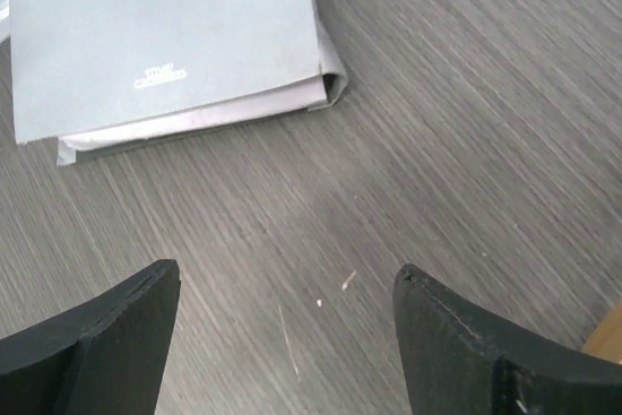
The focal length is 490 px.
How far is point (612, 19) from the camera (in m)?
0.234
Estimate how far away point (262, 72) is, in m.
0.224
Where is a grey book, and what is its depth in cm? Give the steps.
Position in the image: (173, 44)
Endpoints: (11, 49), (330, 42)
Size in pixels = √((330 − 11)² + (49 − 42)²) = 319 px
Real size ≈ 16.1 cm
Distance from the camera = focal length × real size ÷ size in pixels = 490 × 16.1 ÷ 319 = 24.7 cm
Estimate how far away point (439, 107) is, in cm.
24.1
